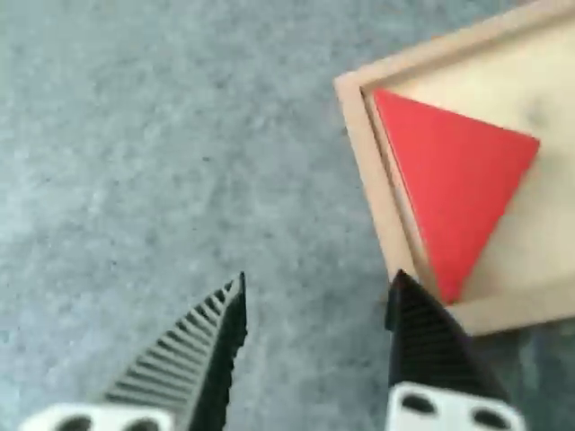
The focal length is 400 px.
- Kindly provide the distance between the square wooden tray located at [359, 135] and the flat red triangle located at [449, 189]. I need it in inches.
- 1.6 in
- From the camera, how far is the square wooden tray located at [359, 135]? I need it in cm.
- 16.4 cm
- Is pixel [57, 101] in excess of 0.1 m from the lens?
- yes
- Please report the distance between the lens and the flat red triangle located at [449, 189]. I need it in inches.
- 5.7 in
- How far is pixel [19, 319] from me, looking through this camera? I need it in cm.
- 19.6 cm
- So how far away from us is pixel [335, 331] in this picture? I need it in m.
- 0.144 m
